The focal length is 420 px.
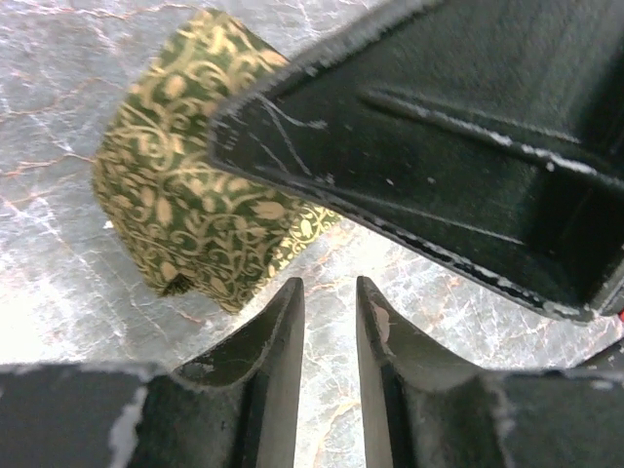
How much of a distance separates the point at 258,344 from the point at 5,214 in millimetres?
126

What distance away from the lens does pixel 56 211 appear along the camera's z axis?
6.49 inches

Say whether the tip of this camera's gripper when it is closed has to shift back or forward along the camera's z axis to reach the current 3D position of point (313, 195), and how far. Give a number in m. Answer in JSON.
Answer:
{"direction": "back", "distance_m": 0.062}

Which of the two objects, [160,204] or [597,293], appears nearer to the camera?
[597,293]

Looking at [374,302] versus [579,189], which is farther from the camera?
[374,302]

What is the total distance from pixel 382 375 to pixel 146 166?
6.8cm

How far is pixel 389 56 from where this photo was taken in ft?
0.234

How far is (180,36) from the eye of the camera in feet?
0.277

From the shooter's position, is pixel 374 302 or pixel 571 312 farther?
pixel 374 302

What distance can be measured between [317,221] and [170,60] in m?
0.056

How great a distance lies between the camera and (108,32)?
17.7cm

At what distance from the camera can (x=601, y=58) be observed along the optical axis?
0.205 ft

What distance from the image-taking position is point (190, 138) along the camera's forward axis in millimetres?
94

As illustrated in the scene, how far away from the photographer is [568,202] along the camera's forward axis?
0.241 ft

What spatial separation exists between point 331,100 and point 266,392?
52 millimetres

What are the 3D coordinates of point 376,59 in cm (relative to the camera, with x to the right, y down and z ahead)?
(1.1, -3.0, 7.2)

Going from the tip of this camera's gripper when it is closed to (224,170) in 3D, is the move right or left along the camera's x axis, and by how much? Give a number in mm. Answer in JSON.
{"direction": "left", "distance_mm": 25}

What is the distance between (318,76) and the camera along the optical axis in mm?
77

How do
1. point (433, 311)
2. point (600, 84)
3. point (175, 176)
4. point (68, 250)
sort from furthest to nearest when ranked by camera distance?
1. point (433, 311)
2. point (68, 250)
3. point (175, 176)
4. point (600, 84)

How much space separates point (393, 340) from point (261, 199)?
4.4cm

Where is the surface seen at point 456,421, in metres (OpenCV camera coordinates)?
(0.014, 0.019, 0.041)

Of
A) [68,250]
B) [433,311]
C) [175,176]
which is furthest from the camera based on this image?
[433,311]

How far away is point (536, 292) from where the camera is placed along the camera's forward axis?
7.0 cm

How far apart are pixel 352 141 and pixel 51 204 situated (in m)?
0.136

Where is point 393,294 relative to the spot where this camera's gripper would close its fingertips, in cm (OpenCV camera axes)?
(4.0, 1.5, 8.5)

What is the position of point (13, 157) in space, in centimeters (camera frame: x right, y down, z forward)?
(-11.0, -2.8, 16.0)

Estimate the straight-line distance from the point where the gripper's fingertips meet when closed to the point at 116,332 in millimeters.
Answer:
89
